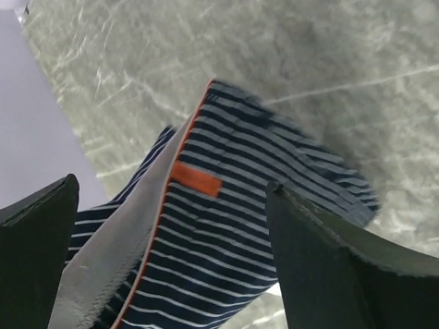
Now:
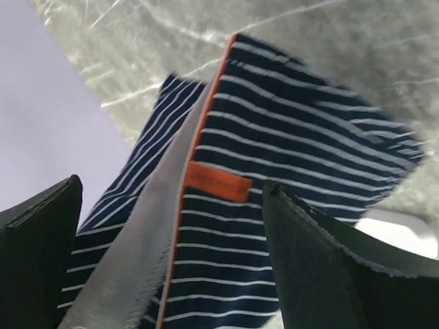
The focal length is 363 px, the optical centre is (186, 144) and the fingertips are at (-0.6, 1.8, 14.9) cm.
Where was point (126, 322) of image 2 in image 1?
[110, 282]
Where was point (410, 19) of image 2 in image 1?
[352, 113]
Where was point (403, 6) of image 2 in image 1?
[346, 102]
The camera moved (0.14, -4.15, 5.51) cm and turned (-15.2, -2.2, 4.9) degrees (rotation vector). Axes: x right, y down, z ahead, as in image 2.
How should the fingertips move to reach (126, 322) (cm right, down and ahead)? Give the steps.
In image 1: (110, 282)
Lens distortion: small
Corrected for the turn = (110, 282) rotated by (15.2, 2.2, -4.9) degrees = (136, 184)
Shift in y = 184 - 322 = -138 px
Pixels from centre = 184 - 144 = 40 px
Depth = (focal length * move down - pixels from centre * move ahead) / shift = (363 * (-4.15) - 40 * 5.51) / (-138) = (-1506.45 - 220.4) / (-138) = -1726.85 / (-138) = 12.5 cm
Right of the camera = (x - centre x) * depth / focal length = (126 - 186) * 12.5 / 363 = -2.1 cm
Down from the camera = (y - centre y) * depth / focal length = (322 - 144) * 12.5 / 363 = 6.1 cm
Offset = (right, down, depth) - fingertips = (-2.1, 6.1, 12.5) - (-0.6, 1.8, 14.9) = (-1.5, 4.3, -2.4) cm
If I closed now, would that point be between the fingertips? maybe
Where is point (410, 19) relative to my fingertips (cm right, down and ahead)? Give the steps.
In image 1: (352, 113)
Lens distortion: small
Corrected for the turn = (352, 113) rotated by (15.2, 2.2, -4.9) degrees = (373, -7)
Shift in x = 373 - 410 = -37 px
Pixels from centre = 373 - 186 = 187 px
Depth = (focal length * move right - pixels from centre * move ahead) / shift = (363 * 0.14 - 187 * 5.51) / (-37) = (50.82 - 1030.37) / (-37) = -979.55 / (-37) = 26.5 cm
Right of the camera ≈ 16.6 cm
Down from the camera ≈ -9.2 cm
Offset = (right, down, depth) - fingertips = (16.6, -9.2, 26.5) - (-0.6, 1.8, 14.9) = (17.2, -11.0, 11.6) cm
If I closed now, would that point be between the fingertips? no
